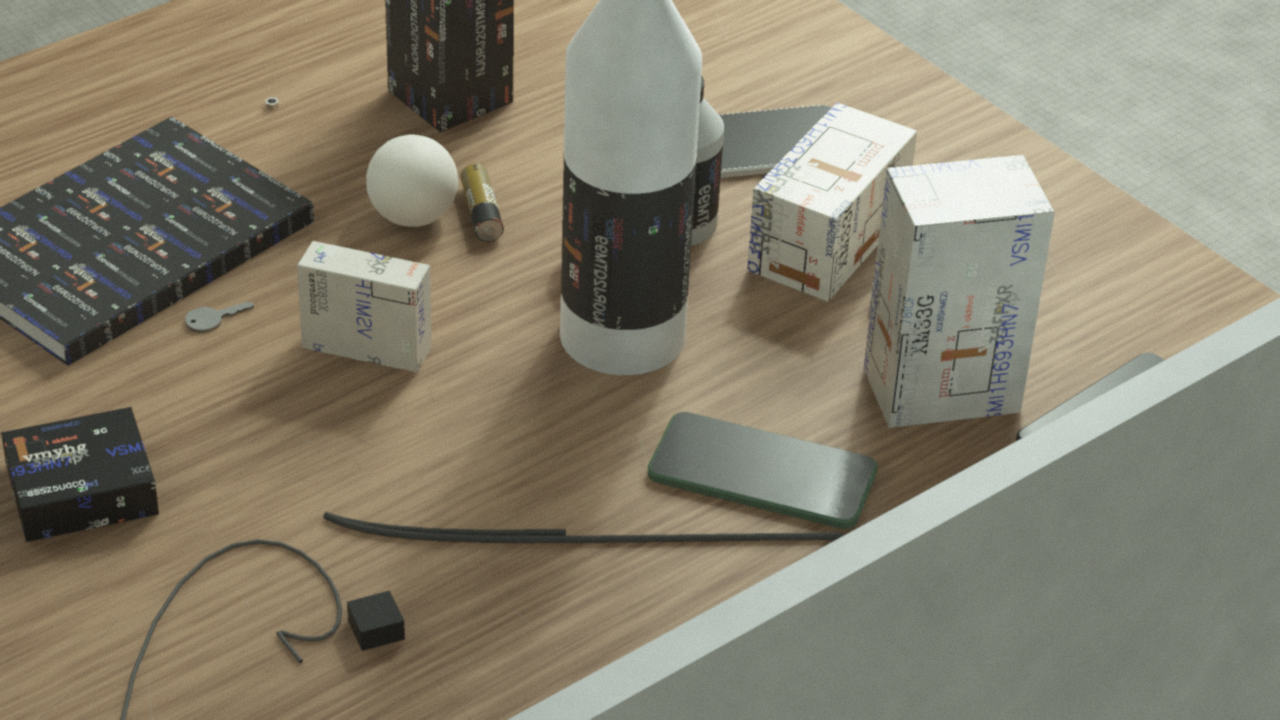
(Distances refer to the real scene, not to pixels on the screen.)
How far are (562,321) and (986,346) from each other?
0.964 feet

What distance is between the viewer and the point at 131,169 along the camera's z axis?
6.403 ft

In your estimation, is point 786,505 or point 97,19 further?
point 97,19

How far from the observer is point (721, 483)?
5.662ft

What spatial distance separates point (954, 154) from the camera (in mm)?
2035

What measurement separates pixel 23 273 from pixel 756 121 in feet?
1.871

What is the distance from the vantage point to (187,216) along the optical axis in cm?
191.0

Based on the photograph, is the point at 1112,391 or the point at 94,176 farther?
the point at 94,176

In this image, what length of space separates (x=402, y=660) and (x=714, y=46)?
2.357 ft

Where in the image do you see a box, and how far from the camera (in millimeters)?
[365,306], 1788 millimeters

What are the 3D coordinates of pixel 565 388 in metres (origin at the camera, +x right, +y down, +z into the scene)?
(-0.051, 0.019, 1.806)

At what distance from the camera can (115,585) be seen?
1.646 metres

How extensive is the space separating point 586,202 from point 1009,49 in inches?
85.33

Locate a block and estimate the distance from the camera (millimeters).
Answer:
[376,620], 1608 millimeters

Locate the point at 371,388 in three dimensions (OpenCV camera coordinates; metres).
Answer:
(-0.183, 0.019, 1.799)

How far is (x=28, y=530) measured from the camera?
1666 mm

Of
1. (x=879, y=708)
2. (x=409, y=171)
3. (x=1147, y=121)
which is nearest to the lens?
(x=879, y=708)

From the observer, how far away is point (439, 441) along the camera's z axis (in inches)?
69.29

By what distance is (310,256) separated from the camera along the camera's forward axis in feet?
5.870
